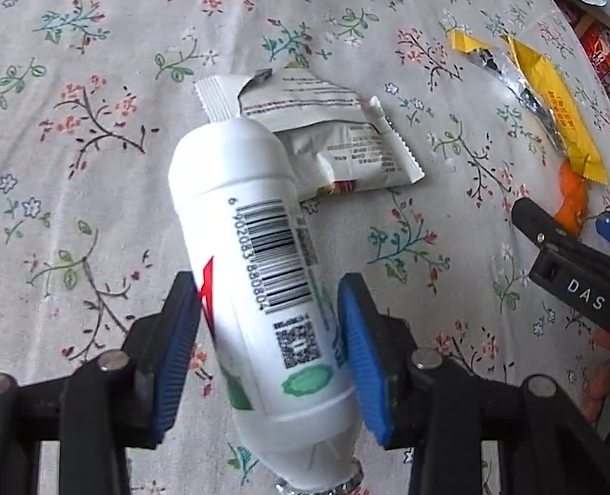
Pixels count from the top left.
**Question:** What's the distance from my viewpoint to the spot at pixel (35, 318)? [inches] Number only.
**Answer:** 5.1

**Question:** Which has the larger distance to the camera, the spot at pixel (228, 189) or the spot at pixel (124, 276)?
**Answer:** spot at pixel (124, 276)

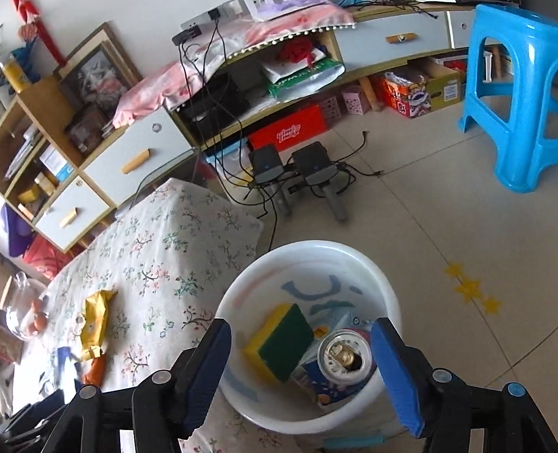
**Question:** What's the distance from my viewpoint to the spot at pixel (369, 401)? [inches] Number only.
**Answer:** 6.5

**Question:** Which has the larger distance to the camera, the spot at pixel (489, 287) or the spot at pixel (495, 118)?
**Answer:** spot at pixel (495, 118)

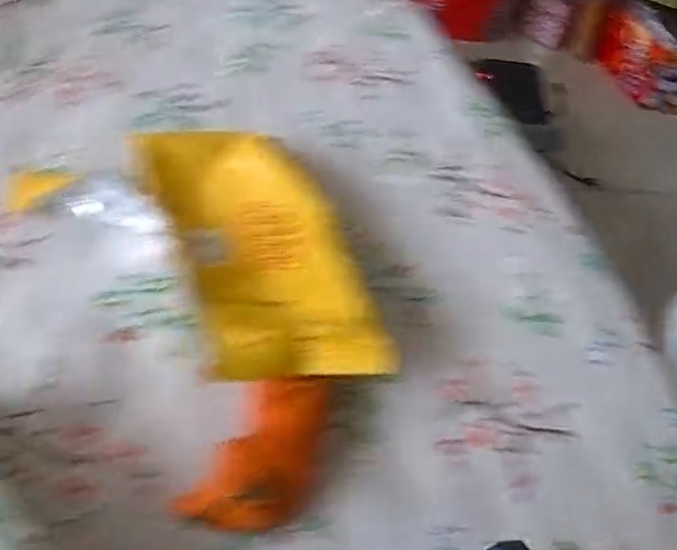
**Question:** What's the distance from my viewpoint to the spot at pixel (436, 55)? [inches] Number only.
**Answer:** 14.2

**Question:** Which has the larger distance to the camera, the spot at pixel (671, 6) or the spot at pixel (661, 409)?
**Answer:** spot at pixel (671, 6)

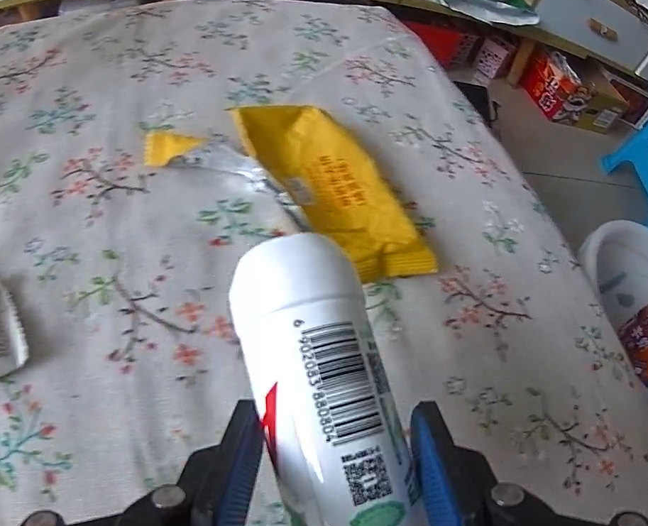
**Question:** What's the distance from my viewpoint to the spot at pixel (70, 402)? [inches] Number only.
**Answer:** 5.8

**Question:** Which has the larger distance to the camera, the spot at pixel (435, 201) or the spot at pixel (223, 255)?
**Answer:** spot at pixel (435, 201)

